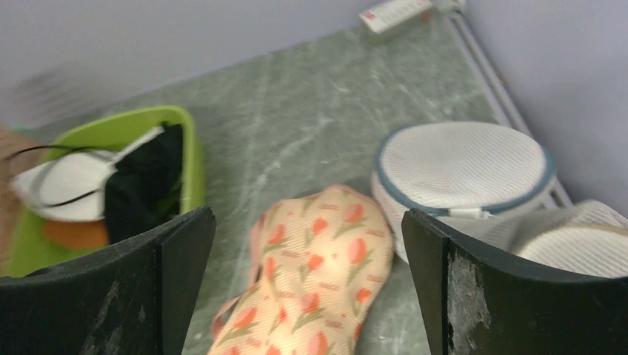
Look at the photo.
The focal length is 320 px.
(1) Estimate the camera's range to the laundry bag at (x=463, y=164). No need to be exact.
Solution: Around 30 cm.
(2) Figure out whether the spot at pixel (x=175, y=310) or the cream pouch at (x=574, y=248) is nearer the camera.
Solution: The spot at pixel (x=175, y=310) is nearer the lens.
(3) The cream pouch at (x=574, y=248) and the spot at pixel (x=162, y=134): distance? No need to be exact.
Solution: I get 54 cm.
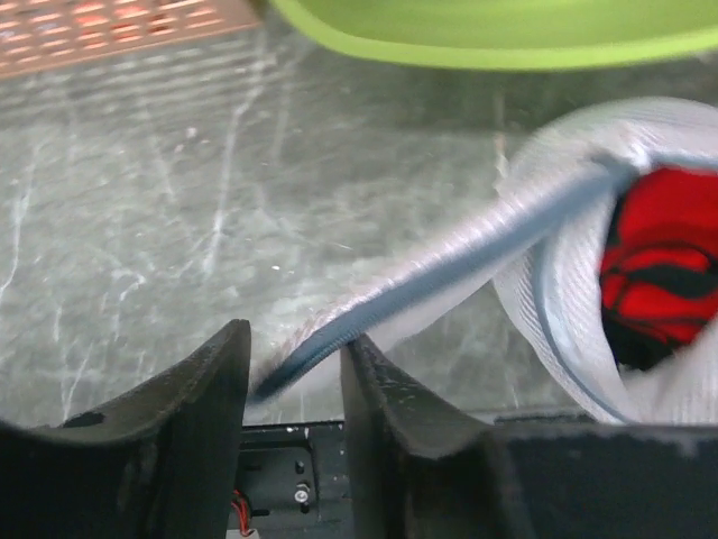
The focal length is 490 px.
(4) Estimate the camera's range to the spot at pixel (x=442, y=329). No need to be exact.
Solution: Around 34 cm.
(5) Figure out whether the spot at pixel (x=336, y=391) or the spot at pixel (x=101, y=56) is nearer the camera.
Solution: The spot at pixel (x=101, y=56) is nearer the lens.
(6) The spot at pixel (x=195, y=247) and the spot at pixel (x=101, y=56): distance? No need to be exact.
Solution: I get 13 cm.
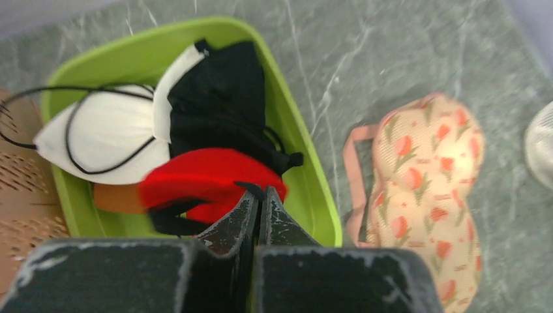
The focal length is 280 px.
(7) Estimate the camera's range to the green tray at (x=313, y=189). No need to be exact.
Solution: Around 36 cm.
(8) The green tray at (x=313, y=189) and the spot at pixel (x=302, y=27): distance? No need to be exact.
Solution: I get 27 cm.
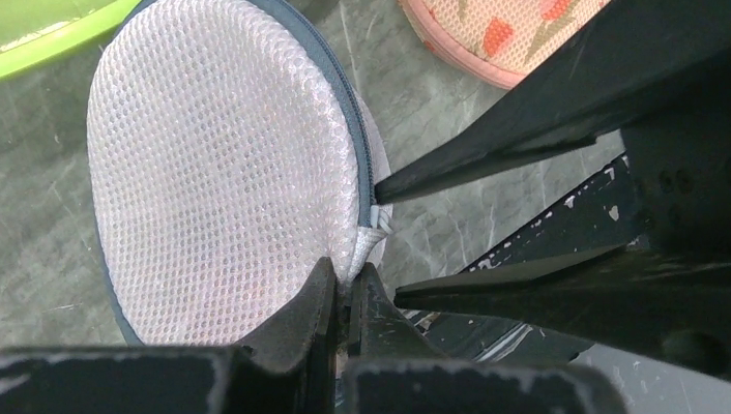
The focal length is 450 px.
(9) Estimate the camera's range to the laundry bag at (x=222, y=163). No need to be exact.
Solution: Around 17 cm.
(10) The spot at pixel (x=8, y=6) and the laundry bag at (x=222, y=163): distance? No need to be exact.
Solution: I get 18 cm.
